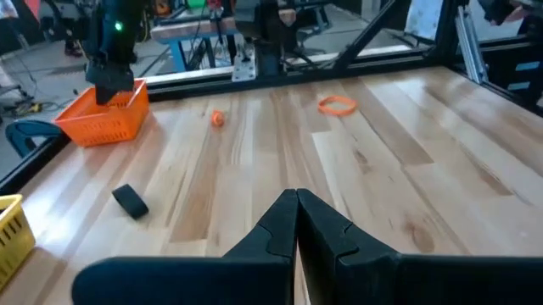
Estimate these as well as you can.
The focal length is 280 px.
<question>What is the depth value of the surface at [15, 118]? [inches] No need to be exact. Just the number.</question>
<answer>115</answer>
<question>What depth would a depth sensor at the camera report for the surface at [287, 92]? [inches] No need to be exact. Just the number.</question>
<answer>21</answer>
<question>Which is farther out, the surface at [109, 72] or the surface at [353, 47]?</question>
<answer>surface at [353, 47]</answer>
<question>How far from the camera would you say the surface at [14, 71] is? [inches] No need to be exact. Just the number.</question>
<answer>152</answer>
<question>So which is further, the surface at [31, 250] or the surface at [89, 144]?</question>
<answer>surface at [89, 144]</answer>
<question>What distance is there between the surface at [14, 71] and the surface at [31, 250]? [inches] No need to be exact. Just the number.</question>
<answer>201</answer>
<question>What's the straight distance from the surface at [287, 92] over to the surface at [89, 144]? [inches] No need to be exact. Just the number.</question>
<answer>14</answer>
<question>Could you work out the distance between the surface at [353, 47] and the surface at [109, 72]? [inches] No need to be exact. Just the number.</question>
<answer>17</answer>
